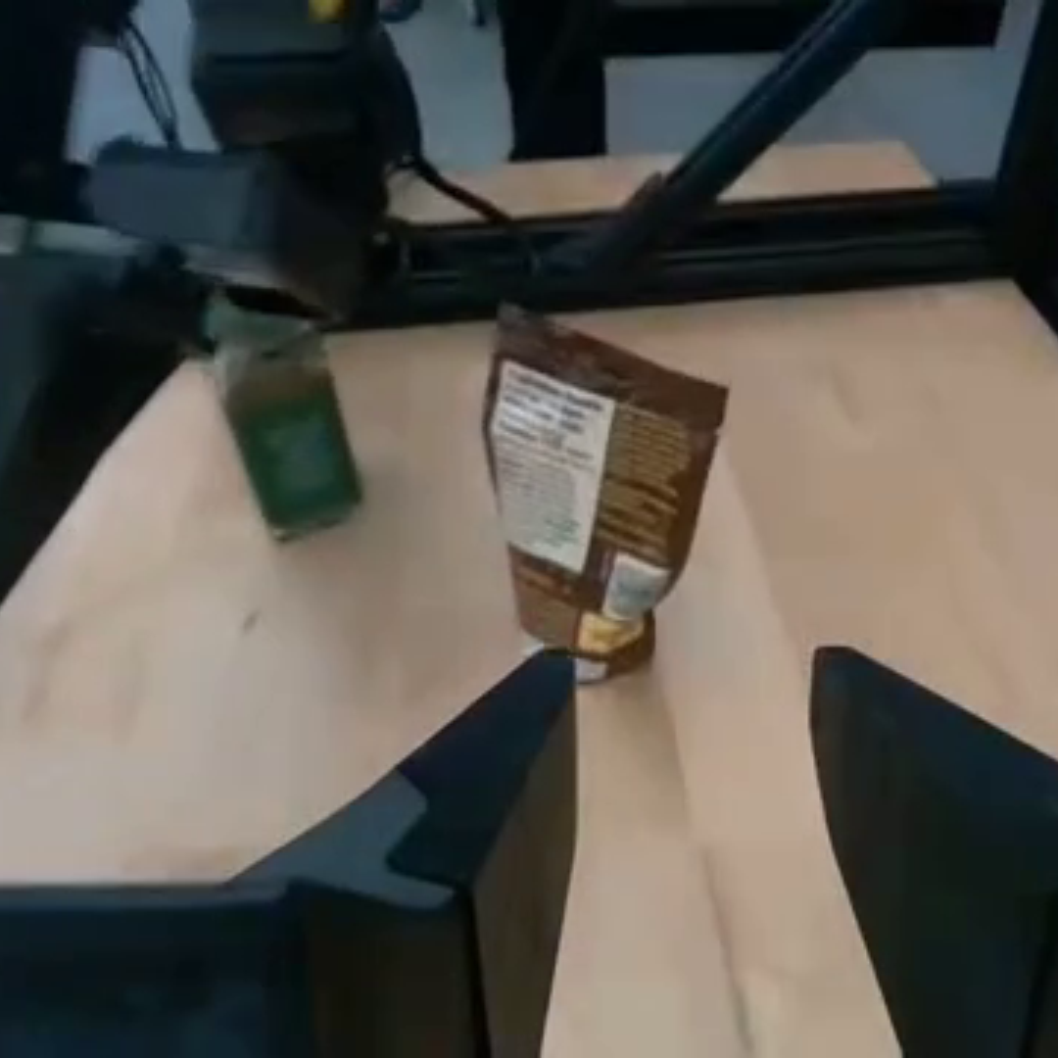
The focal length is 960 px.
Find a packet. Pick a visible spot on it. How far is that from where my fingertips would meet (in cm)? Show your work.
Where the fingertips would meet: pixel (686, 705), depth ≈ 11.0 cm
Packet: pixel (601, 421), depth ≈ 28.4 cm
Forward = object depth - fingertip depth = 28.4 - 11.0 = 17.4 cm
Right of the fingertips ≈ -0.9 cm
Down from the fingertips ≈ -5.4 cm
Total distance = √(forward² + right² + down²) = √(17.4² + (-0.9)² + (-5.4)²) = 18.2 cm
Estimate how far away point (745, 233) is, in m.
0.528
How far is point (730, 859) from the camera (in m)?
0.292
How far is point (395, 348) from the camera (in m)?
0.480
